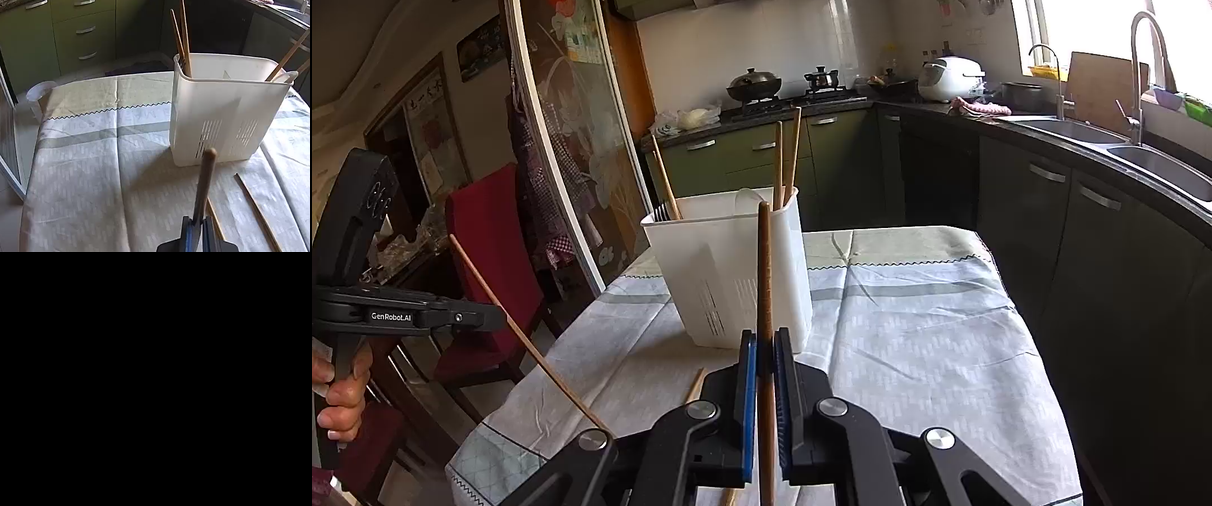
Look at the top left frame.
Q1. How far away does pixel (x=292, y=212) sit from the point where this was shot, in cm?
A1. About 28.7cm

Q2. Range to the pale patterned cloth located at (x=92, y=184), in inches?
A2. About 12.7in

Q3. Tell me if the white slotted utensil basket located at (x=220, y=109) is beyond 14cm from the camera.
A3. Yes

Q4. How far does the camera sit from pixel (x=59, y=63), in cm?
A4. About 165.6cm

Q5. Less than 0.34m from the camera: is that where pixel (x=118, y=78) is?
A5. No

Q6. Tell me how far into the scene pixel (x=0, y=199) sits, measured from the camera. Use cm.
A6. About 104.8cm

